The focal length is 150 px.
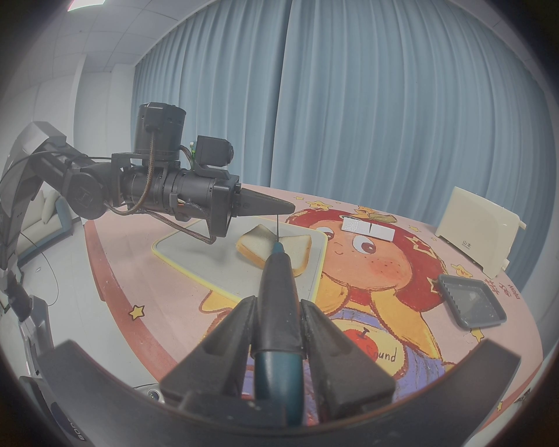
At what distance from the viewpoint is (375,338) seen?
0.355 ft

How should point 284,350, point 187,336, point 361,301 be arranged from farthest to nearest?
point 361,301 → point 187,336 → point 284,350

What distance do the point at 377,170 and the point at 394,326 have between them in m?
0.96

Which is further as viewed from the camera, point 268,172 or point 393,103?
point 268,172

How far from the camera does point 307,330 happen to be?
6.5 centimetres

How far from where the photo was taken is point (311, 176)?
3.328ft

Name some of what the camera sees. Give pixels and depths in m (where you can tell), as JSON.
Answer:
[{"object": "dark plate", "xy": [472, 299]}, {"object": "bread", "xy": [257, 244], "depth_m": 0.190}, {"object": "knife", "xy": [278, 280]}]

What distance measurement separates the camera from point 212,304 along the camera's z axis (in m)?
0.14

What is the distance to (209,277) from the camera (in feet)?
0.54

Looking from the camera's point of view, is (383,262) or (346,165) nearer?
(383,262)

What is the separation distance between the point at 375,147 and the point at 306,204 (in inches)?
28.28

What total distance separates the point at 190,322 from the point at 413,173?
119.3 cm

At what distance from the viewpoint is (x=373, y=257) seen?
23.0cm

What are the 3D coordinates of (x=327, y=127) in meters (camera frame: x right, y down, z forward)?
(0.308, -0.630, 0.870)

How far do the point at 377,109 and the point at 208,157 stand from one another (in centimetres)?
104.0

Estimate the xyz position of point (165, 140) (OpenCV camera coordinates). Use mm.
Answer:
(-118, -85, 121)

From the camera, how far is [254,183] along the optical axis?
1.19 meters

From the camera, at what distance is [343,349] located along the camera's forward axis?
0.05m
